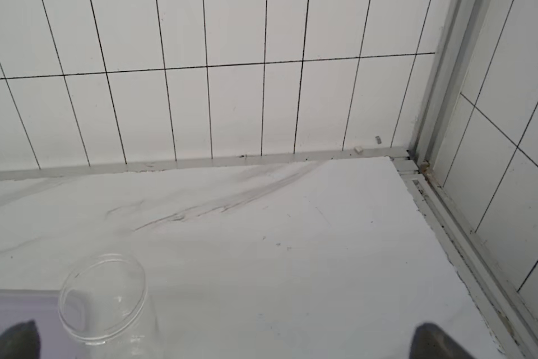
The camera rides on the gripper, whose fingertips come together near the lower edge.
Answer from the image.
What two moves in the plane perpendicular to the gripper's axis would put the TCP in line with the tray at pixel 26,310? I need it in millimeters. left 207 mm / down 245 mm
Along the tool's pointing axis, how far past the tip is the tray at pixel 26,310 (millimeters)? approximately 208 mm
